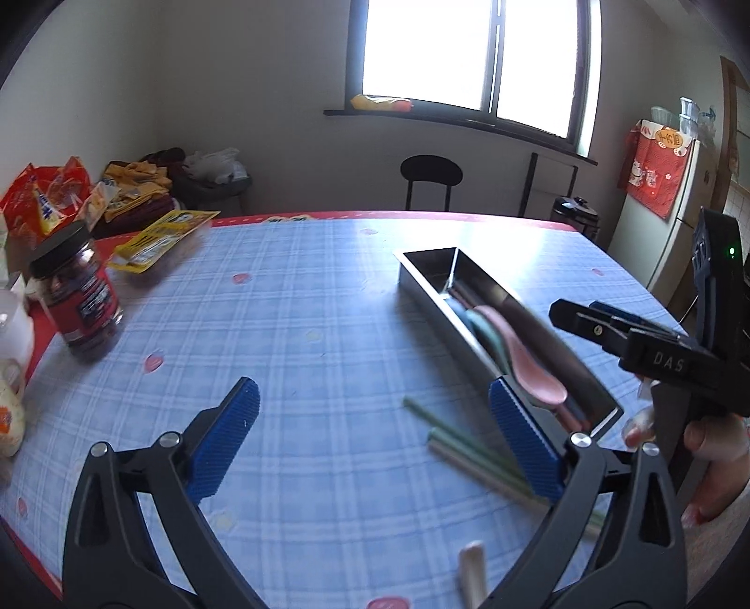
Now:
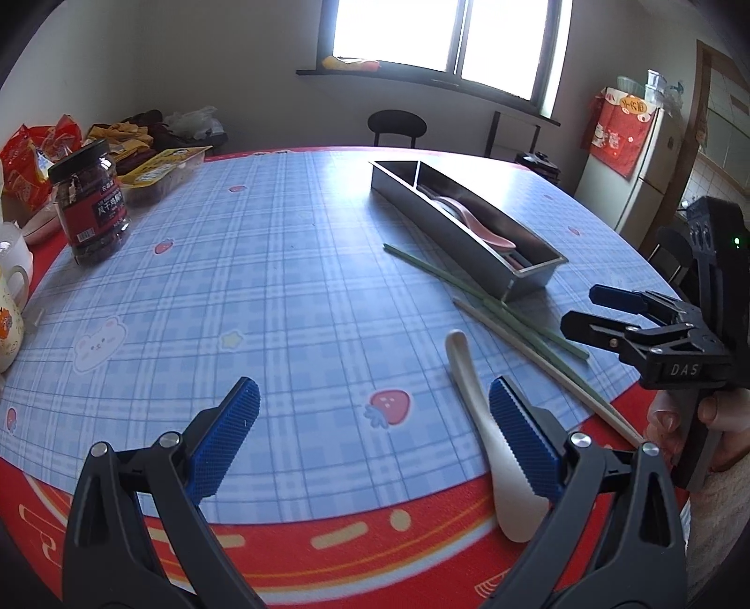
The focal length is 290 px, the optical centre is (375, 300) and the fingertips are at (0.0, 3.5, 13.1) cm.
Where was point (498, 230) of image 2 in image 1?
[546, 360]
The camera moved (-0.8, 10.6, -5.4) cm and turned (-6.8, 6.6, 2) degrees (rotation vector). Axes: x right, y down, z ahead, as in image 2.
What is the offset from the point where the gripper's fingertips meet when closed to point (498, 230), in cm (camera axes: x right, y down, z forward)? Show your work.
Match in image 1: (546, 360)
Lens distortion: too large to triangulate
Depth ≈ 32.0 cm
Right of the camera ≈ 14.9 cm
Down from the camera ≈ -8.5 cm
Offset = (right, down, depth) - fingertips = (14.9, -8.5, 32.0) - (0.0, 3.5, 13.1) = (14.9, -12.0, 18.9) cm
Would the fingertips close on that exact spot? no
